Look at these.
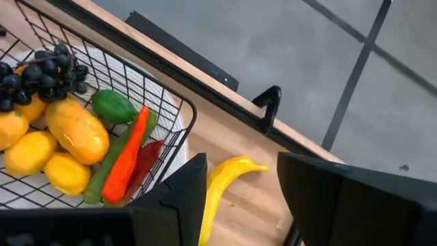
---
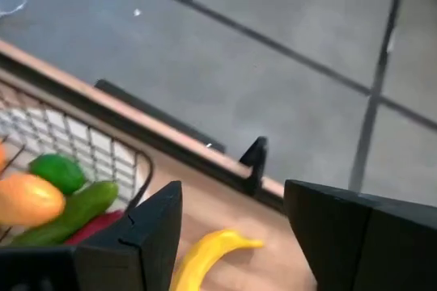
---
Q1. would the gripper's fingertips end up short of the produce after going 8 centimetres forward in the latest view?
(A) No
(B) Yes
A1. B

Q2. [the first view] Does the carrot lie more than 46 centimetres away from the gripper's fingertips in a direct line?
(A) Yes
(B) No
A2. B

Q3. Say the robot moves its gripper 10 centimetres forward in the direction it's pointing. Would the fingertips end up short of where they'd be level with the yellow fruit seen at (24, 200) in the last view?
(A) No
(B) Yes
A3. B

